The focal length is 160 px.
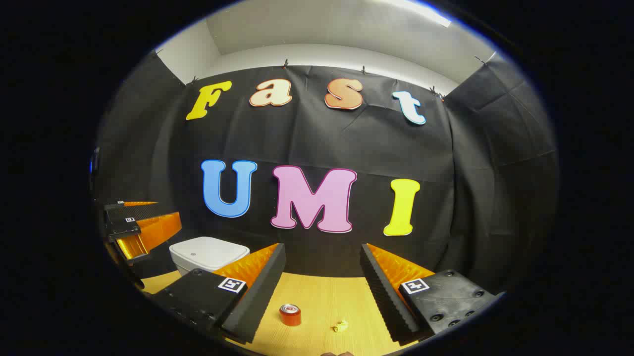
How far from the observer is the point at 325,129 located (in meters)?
0.632

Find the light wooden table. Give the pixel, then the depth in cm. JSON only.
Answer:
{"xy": [322, 296], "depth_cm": 48.2}

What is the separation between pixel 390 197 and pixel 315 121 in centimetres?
48.3

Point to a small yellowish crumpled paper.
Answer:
(340,326)

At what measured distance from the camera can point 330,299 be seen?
1.513ft

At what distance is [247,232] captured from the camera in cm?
61.1

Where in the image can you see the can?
(290,314)

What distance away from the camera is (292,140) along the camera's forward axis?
2.047 feet

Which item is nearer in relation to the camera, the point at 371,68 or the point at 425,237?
the point at 425,237

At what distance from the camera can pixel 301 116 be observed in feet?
2.090

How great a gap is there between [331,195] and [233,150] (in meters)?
0.488

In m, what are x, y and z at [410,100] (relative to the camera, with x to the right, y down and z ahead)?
(0.526, -0.539, 0.680)

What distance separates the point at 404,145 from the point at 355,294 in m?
0.783

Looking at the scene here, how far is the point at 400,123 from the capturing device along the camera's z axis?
2.129ft

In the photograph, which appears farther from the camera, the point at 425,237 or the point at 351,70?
the point at 351,70

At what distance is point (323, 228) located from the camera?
59.7cm

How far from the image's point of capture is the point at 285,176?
60.2 centimetres

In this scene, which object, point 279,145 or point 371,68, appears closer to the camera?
point 279,145

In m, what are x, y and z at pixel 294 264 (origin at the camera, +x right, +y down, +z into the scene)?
(-0.112, 0.422, 0.625)

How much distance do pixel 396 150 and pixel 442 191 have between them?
1.134 feet
